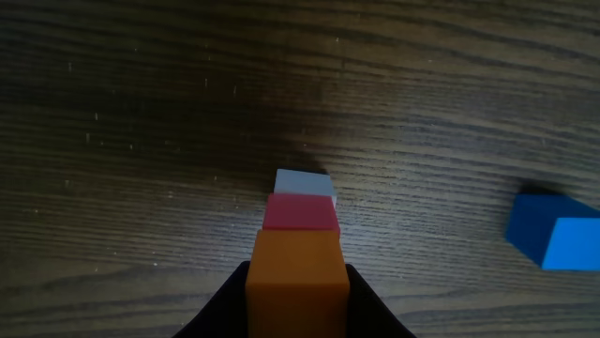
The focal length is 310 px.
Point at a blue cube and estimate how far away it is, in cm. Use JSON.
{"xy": [553, 231], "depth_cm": 13.0}
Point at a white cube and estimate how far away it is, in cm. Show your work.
Position in the image: (305, 183)
Opposite edges: (276, 178), (334, 190)
Span in pixels = √((334 - 276)² + (190 - 178)²) = 59 px
True span ≈ 2.7 cm
Depth = focal length · true span / span in pixels = 310 · 2.7 / 59 = 14.2 cm
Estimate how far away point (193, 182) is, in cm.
15.1
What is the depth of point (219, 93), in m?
0.14
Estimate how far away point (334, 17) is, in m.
0.13
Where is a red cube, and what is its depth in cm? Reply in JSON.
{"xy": [300, 211], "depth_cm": 11.3}
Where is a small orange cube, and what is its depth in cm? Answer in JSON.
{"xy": [292, 275], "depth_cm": 8.0}
